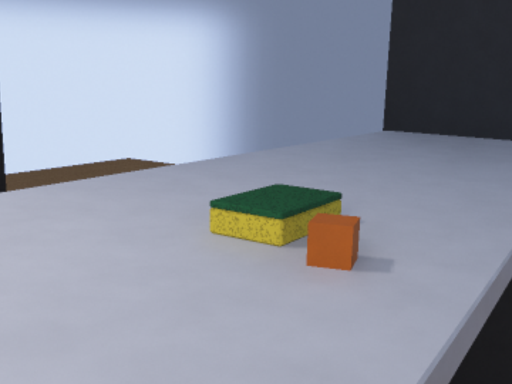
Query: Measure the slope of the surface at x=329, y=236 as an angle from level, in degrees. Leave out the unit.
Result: 90
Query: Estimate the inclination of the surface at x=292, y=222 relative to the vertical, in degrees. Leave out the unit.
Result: 2
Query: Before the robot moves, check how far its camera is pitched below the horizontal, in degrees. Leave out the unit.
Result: 11
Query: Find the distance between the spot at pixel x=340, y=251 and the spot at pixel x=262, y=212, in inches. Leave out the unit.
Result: 3.4
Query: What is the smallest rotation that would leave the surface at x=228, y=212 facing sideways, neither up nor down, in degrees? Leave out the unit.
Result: 3
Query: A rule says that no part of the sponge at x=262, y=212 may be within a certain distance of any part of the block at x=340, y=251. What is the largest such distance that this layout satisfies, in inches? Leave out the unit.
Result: 1.2
